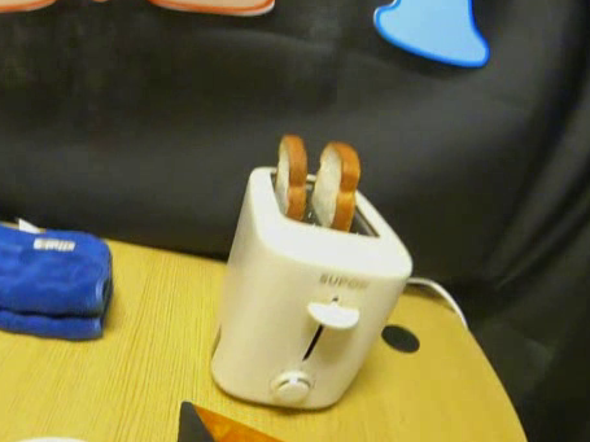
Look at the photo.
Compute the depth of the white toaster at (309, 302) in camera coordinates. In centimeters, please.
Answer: Close to 28.3cm.
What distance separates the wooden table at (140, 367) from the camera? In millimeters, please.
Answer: Roughly 328mm.
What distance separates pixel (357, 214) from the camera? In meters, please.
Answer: That's 0.402m.
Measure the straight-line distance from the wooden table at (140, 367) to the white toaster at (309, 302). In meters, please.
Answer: Around 0.169m.
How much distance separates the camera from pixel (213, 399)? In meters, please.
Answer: The camera is 0.322m from pixel (213, 399).
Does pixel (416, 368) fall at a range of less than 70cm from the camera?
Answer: Yep.
